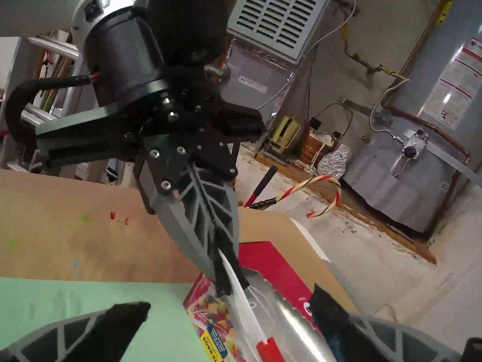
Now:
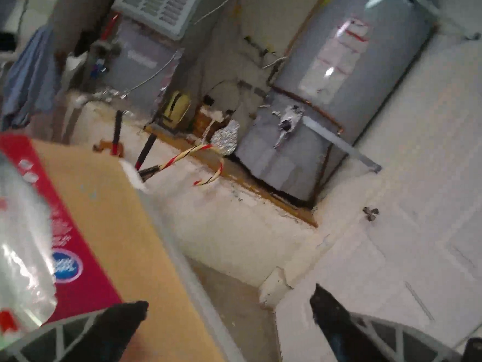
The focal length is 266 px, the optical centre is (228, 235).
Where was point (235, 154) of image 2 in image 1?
[344, 180]
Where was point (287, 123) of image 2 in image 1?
[412, 150]
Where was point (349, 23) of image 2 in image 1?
[468, 44]
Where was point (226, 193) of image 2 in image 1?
[338, 224]
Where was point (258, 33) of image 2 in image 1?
[364, 49]
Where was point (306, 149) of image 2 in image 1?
[429, 178]
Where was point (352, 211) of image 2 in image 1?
[479, 249]
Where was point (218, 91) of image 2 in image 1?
[326, 113]
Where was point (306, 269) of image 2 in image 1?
[422, 310]
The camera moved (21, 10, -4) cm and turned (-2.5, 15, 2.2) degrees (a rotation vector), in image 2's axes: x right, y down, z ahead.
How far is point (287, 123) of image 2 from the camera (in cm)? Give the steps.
Match in image 1: (412, 150)
Lens distortion: too large to triangulate
Estimated depth ≈ 135.7 cm
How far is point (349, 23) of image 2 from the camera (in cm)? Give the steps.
Match in image 1: (468, 44)
Lens distortion: too large to triangulate
Estimated depth ≈ 118.8 cm
